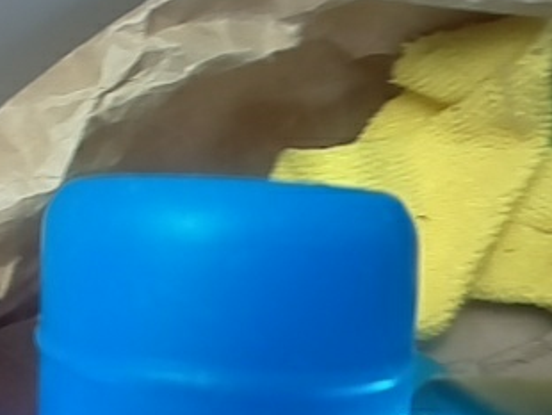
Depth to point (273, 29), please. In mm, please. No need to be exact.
134 mm
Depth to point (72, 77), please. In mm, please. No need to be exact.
122 mm
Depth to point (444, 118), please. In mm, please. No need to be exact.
175 mm
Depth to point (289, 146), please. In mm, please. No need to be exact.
200 mm
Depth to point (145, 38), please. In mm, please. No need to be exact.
126 mm
